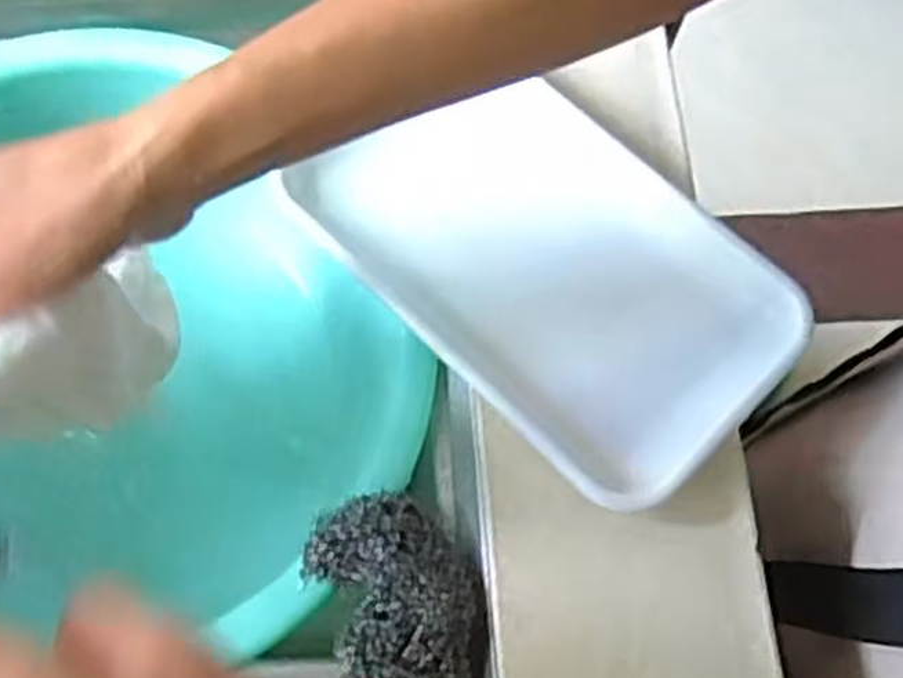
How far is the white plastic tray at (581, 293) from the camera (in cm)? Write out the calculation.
Edges: (325, 152), (682, 488)
Actual span ≈ 22.6 cm
Span in the image = √((682 − 325)² + (488 − 152)²) = 490 px
Focal length ≈ 1030 px
Depth = focal length × actual span ÷ span in the image = 1030 × 22.6 ÷ 490 = 47.5 cm
